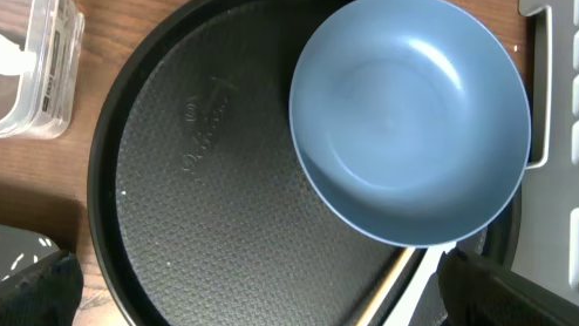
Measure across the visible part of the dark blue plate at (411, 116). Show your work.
Real size ≈ 19.9 cm
Edges: (318, 28), (501, 211)
Apparent size = √((501 − 318)² + (211 − 28)²) = 259 px
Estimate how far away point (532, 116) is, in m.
0.351
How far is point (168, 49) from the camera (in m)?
0.322
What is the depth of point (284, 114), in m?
0.330
